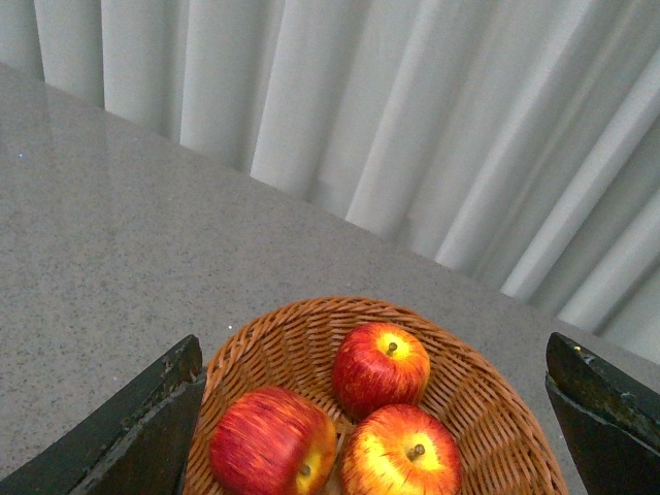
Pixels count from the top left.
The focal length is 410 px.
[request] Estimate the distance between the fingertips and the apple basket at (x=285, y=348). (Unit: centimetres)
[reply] 23
